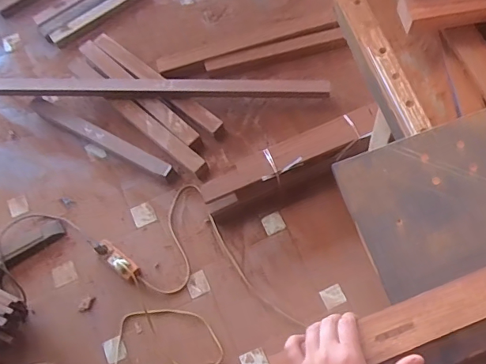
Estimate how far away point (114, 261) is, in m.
1.434
